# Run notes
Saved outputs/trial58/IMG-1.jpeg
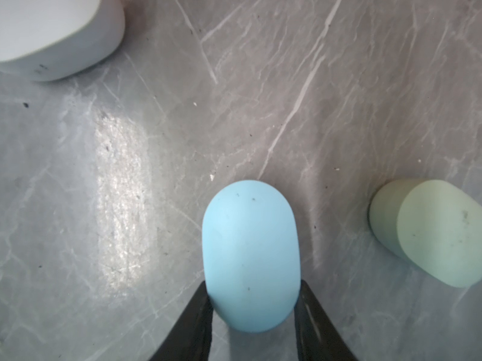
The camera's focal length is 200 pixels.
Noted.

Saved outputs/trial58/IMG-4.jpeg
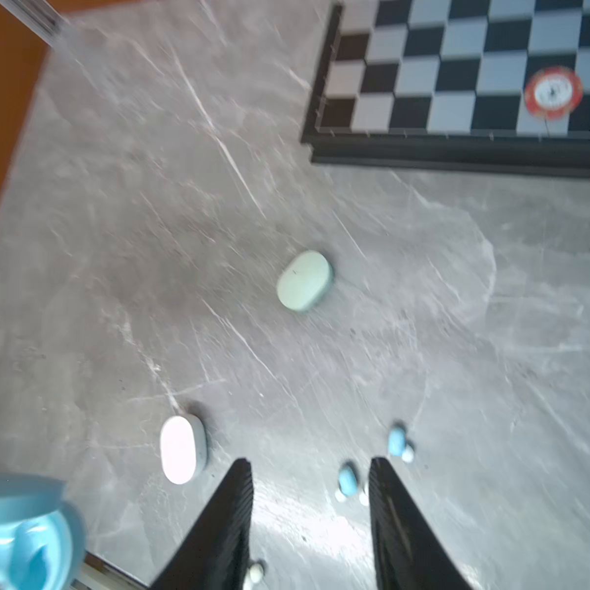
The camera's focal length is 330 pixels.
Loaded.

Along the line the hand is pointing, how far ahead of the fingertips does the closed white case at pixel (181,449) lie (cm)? About 16.5 centimeters along the axis.
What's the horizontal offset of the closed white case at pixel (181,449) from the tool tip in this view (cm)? About 12.5 centimeters to the left, I think.
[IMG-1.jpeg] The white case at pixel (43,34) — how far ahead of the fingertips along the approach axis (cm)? Looks like 2.8 centimeters.
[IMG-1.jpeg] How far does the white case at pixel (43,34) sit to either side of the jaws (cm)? Maybe 7.6 centimeters to the left.
